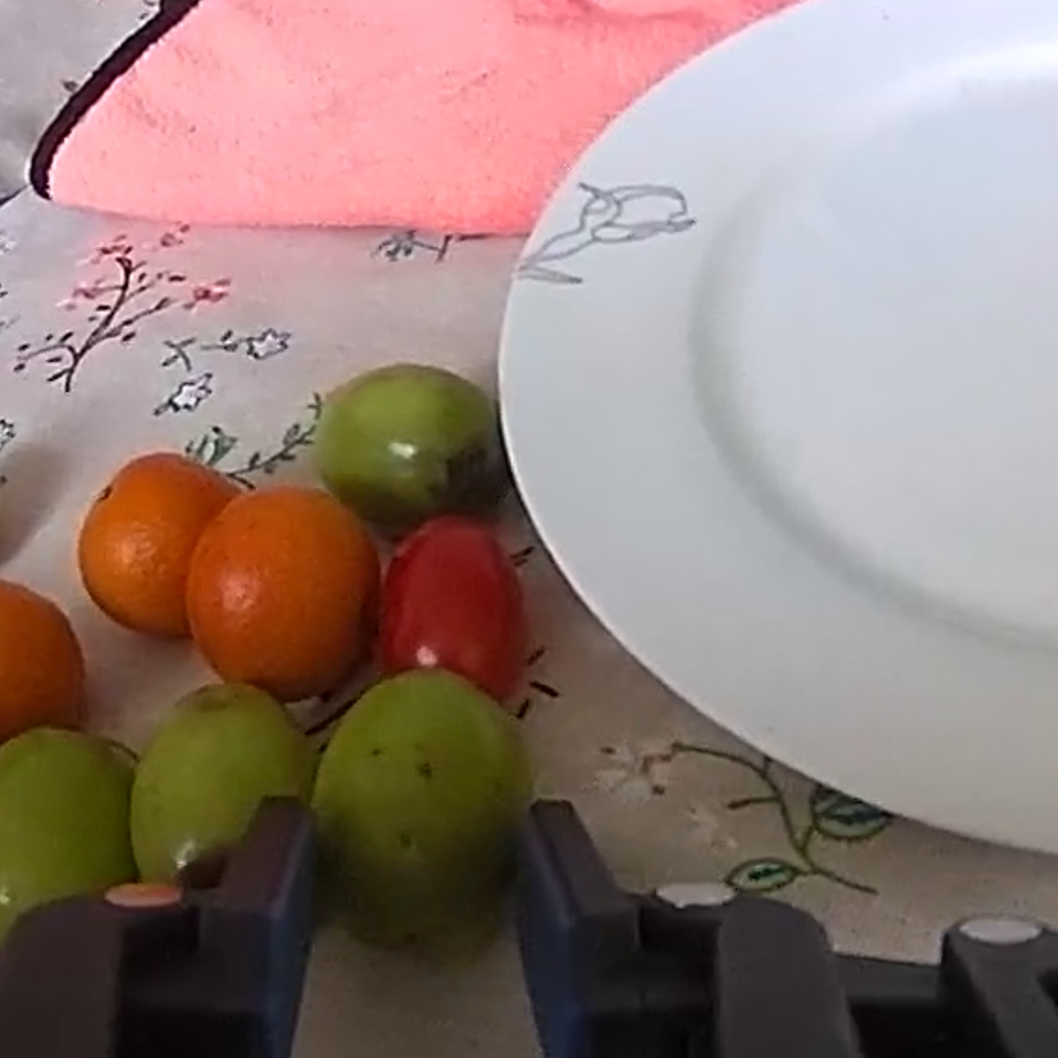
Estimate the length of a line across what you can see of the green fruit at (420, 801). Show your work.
Real span ~ 3.3 cm
Opposite edges: (386, 943), (451, 673)
Span in the image = sqrt((451 - 386)**2 + (943 - 673)**2) = 278 px
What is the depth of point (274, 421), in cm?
26.8
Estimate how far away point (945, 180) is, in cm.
23.9
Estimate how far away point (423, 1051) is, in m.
0.17
